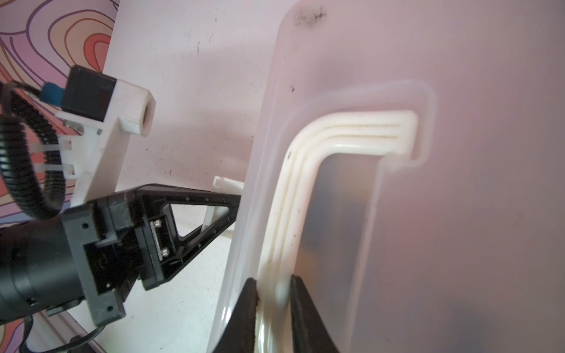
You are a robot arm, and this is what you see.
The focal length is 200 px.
Query: Camera distance of the spot at (178, 48)?
A. 10.7 cm
B. 23.9 cm
C. 35.7 cm
D. 16.0 cm
Result: C.
Query: Camera distance of the spot at (302, 205)?
A. 3.6 cm
B. 5.9 cm
C. 9.7 cm
D. 15.8 cm
Result: C.
Query: Camera distance of the spot at (247, 115)?
A. 51.6 cm
B. 26.9 cm
Result: B.
Query: Camera distance of the spot at (219, 39)?
A. 31.6 cm
B. 53.2 cm
Result: A.
Query: Camera distance of the spot at (52, 289)?
A. 20.0 cm
B. 56.9 cm
C. 33.7 cm
D. 11.9 cm
Result: D.
